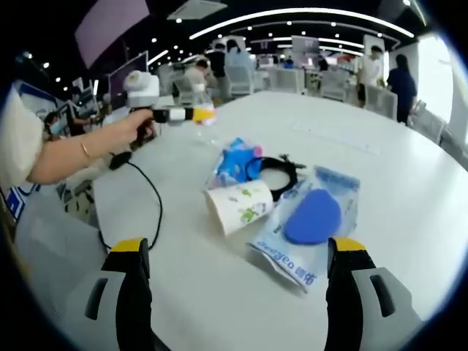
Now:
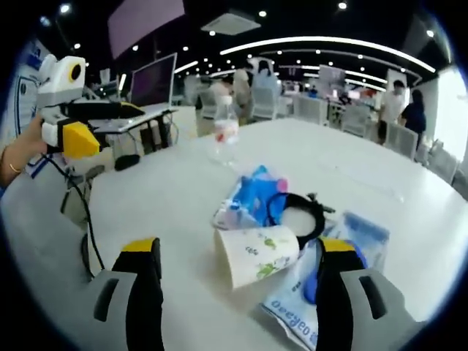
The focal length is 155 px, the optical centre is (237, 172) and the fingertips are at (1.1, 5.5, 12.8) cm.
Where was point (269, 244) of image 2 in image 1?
[246, 193]
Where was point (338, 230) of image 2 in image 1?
[309, 182]
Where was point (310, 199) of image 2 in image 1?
[283, 159]
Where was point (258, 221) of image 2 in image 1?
[239, 182]
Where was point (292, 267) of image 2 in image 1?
[271, 213]
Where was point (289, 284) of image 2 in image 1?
[271, 228]
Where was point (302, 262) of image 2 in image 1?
[279, 209]
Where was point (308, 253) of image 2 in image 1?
[284, 203]
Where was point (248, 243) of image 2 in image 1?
[230, 194]
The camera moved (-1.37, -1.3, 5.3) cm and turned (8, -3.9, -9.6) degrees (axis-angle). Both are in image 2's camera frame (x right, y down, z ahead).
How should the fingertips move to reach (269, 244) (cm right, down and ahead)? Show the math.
Match in image 1: (246, 193)
Lens distortion: too large to triangulate
Depth ≈ 13.6 cm
Right of the camera ≈ 3.1 cm
Down from the camera ≈ 6.9 cm
Offset = (right, down, depth) − fingertips = (3.1, 6.9, 13.6) − (1.1, 5.5, 12.8) = (2.0, 1.4, 0.8) cm
If I closed now, would that point be between the fingertips? maybe
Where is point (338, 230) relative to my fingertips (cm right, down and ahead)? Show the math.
Match in image 1: (309, 182)
Lens distortion: too large to triangulate
Depth ≈ 18.7 cm
Right of the camera ≈ 15.4 cm
Down from the camera ≈ 8.9 cm
Offset = (right, down, depth) − fingertips = (15.4, 8.9, 18.7) − (1.1, 5.5, 12.8) = (14.3, 3.4, 5.9) cm
If I closed now, would that point be between the fingertips? no
